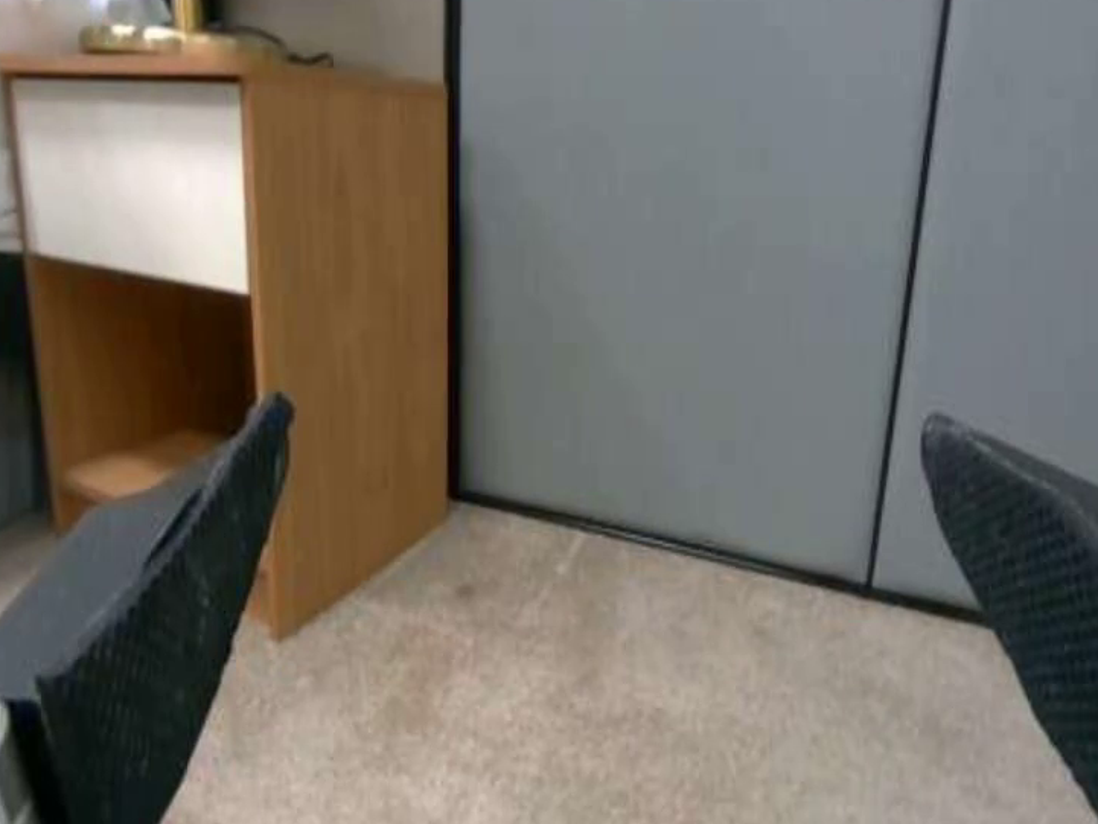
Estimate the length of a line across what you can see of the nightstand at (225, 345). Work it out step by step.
True span ≈ 49.0 cm
Edges: (35, 345), (446, 345)
Apparent span = 446 - 35 = 411 px
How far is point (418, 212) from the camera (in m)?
0.889
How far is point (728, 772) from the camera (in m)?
0.650
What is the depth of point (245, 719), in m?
0.678
